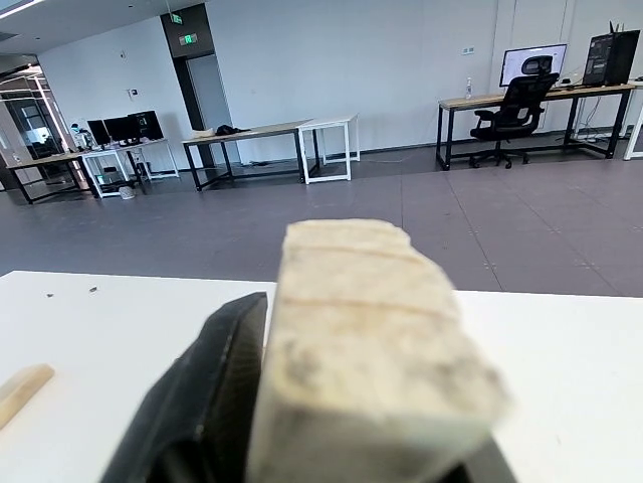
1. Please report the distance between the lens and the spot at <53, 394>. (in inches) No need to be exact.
12
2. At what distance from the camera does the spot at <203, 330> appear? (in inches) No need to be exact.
3
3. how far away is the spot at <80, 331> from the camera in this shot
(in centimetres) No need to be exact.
40
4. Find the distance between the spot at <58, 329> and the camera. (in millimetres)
409
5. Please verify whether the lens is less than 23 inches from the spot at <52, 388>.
yes
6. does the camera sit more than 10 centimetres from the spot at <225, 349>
no
